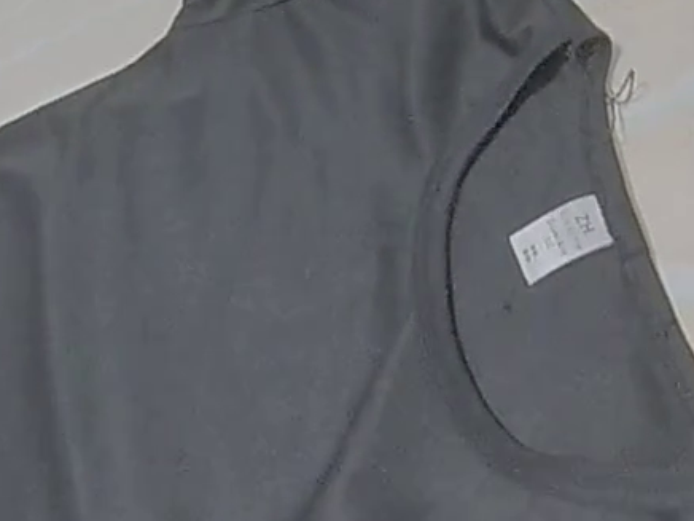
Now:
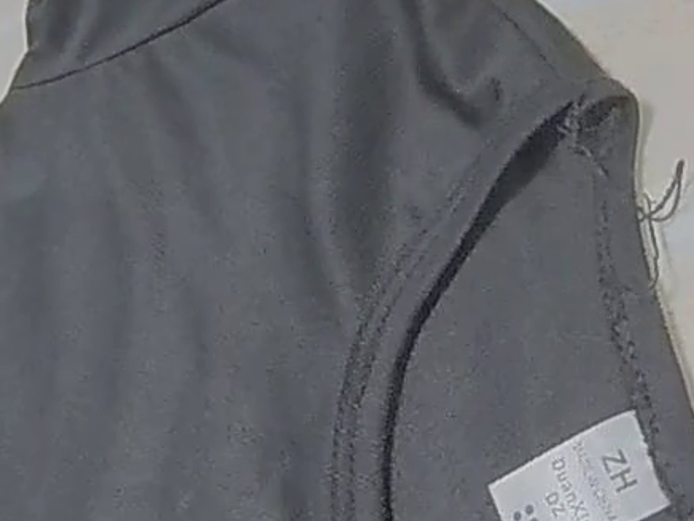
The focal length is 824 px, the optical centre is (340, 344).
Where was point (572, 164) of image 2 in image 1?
[571, 74]
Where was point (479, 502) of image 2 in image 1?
[501, 248]
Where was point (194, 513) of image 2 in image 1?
[317, 271]
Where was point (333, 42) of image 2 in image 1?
[425, 5]
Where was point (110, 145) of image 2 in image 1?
[258, 65]
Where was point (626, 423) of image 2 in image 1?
[588, 203]
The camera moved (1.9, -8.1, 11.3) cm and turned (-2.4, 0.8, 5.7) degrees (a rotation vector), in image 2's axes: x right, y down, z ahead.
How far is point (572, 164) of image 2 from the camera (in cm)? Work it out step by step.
Same point in image 1: (571, 74)
Lens distortion: too large to triangulate
Depth ≈ 18.0 cm
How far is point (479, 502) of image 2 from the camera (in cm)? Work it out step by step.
Same point in image 1: (501, 248)
Lens distortion: small
With the camera's turn undone = (501, 248) rotated by (2.4, -0.8, -5.7) degrees = (478, 198)
Disparity in y = 198 − 502 = -304 px
Pixels from centre = 198 − 344 = -146 px
Depth = (focal length × move down − pixels from centre × move ahead) / disparity = (824 × (-8.1) − (-146) × 11.3) / (-304) = (-6674.4 − (-1649.8)) / (-304) = -5024.6 / (-304) = 16.5 cm
